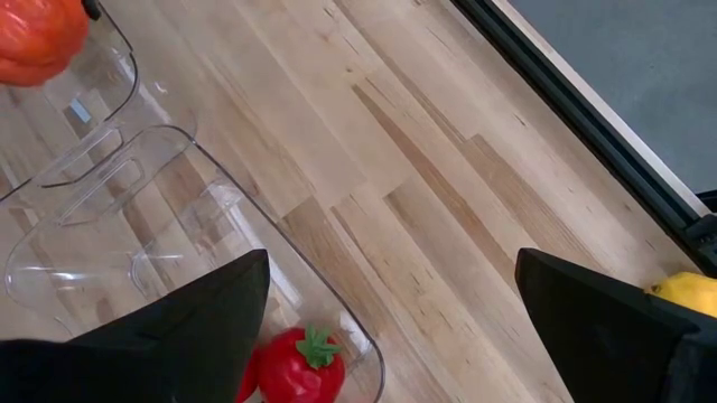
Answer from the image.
With 30 centimeters more along my pointing direction, would I still be short of the pale yellow fruit?
=> No
Lateral offset direction of the pale yellow fruit relative to the TCP: left or right?
=> Right
Lateral shift needed to align the end effector with the tomato at <303, 369>? Round it.
=> Left by 6 centimeters
Homework: given the wrist camera view, must the robot's hand move up or down to point directly at the tomato at <303, 369>?
=> Down
how far do I still have to push forward to be even with the tomato at <303, 369>
Round it.
=> 11 centimeters
